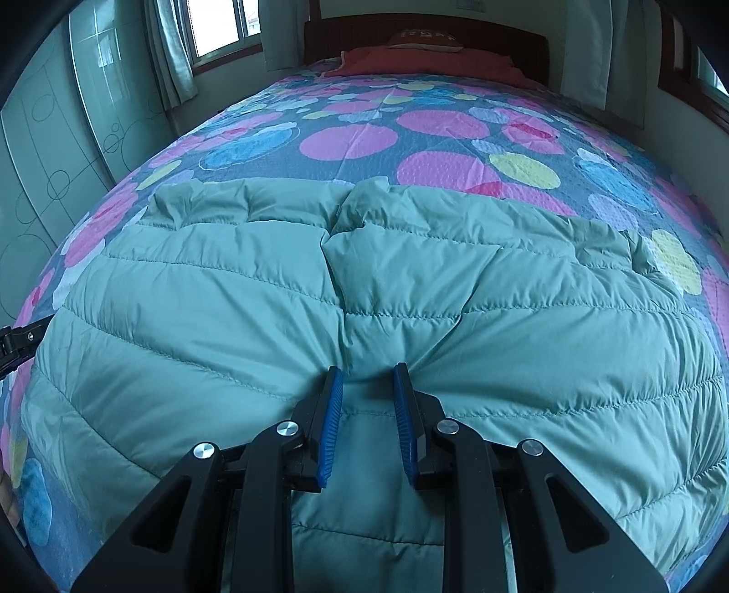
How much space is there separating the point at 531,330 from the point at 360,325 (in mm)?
76

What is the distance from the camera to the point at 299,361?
11.2 cm

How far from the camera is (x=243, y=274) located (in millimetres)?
123

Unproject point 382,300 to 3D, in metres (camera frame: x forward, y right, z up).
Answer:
(0.125, 0.006, 0.003)

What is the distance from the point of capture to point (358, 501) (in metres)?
0.080

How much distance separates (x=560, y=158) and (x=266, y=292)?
43.6 cm

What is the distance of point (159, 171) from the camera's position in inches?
14.59

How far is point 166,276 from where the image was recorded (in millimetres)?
118

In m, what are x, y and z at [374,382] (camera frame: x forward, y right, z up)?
(0.117, 0.002, -0.032)

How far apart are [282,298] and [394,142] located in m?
0.295

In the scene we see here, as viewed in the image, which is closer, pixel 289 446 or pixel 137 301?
pixel 289 446

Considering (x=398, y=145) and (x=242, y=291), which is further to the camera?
(x=398, y=145)

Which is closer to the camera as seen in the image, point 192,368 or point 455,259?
point 192,368

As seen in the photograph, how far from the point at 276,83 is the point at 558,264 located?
55.27 inches

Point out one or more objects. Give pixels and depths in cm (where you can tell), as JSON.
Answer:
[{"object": "red pillow", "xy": [410, 59]}, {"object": "dark wooden headboard", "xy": [501, 44]}, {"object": "jacket", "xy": [364, 292], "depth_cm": 12.6}]

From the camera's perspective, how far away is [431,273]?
0.128m

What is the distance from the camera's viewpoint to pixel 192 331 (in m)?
0.103

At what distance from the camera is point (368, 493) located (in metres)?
0.081
